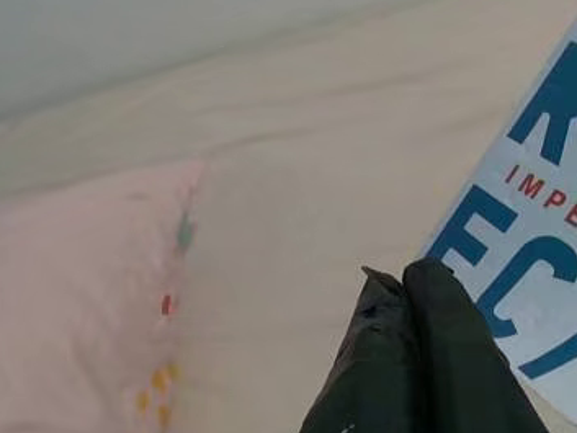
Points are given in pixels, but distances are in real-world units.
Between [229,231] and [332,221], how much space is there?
0.098 metres

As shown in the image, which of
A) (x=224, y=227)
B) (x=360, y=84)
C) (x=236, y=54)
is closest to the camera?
(x=224, y=227)

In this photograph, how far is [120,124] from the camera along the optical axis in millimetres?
829

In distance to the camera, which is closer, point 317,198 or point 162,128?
point 317,198

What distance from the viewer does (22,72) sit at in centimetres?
86.9

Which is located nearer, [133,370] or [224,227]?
[133,370]

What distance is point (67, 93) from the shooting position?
895 millimetres

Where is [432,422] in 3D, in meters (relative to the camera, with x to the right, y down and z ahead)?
(0.015, 0.022, 0.070)

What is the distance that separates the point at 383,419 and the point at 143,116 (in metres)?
0.798

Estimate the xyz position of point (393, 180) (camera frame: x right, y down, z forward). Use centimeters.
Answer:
(10.1, -3.5, 63.8)

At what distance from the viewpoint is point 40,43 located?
0.854 meters

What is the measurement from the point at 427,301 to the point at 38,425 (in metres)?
0.347

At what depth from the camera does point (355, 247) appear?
0.579 metres

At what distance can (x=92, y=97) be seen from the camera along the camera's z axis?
88.9 centimetres

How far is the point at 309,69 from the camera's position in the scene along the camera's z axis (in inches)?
32.87

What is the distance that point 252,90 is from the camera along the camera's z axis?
2.697 ft

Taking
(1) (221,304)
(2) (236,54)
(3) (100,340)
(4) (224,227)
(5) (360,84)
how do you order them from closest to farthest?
1. (3) (100,340)
2. (1) (221,304)
3. (4) (224,227)
4. (5) (360,84)
5. (2) (236,54)

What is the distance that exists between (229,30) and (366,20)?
185mm

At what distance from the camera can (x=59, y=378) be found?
402 millimetres

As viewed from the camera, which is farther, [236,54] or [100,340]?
[236,54]

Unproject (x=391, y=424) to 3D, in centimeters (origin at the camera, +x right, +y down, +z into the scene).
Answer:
(1.1, 2.1, 6.8)

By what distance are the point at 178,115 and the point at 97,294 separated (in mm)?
401

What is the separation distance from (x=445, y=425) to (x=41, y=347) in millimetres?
385
